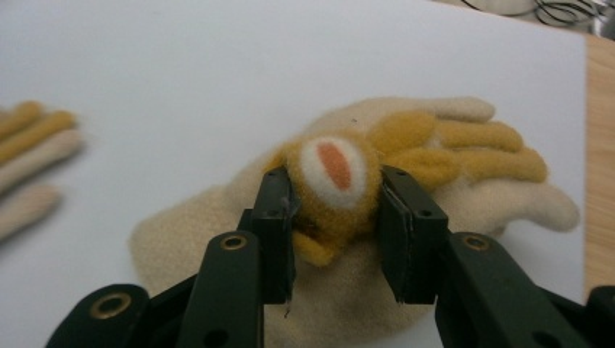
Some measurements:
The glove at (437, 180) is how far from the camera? 0.116 m
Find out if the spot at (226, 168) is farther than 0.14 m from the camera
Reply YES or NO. YES
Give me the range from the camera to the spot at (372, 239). 0.103 m
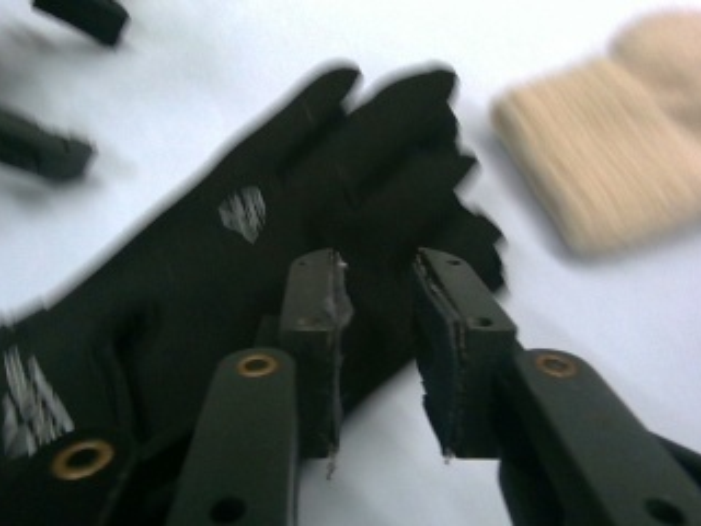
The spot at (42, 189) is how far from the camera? 0.195 m
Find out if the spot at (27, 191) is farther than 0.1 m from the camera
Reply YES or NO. YES
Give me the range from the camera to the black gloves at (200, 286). 0.167 m
